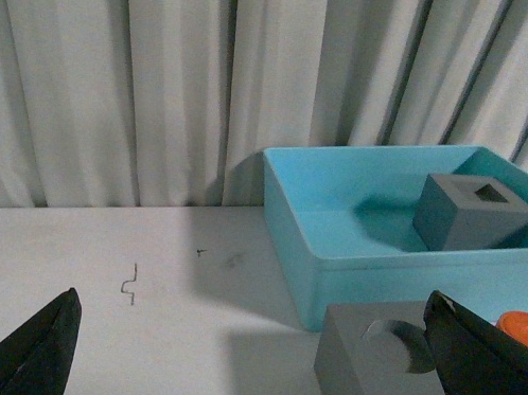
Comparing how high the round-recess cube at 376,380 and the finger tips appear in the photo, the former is lower.
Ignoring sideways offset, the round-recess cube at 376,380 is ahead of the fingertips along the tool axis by 10.8 cm.
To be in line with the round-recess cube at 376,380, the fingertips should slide 10.7 cm right.
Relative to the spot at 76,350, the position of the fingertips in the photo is higher.
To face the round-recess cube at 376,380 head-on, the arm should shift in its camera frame down.
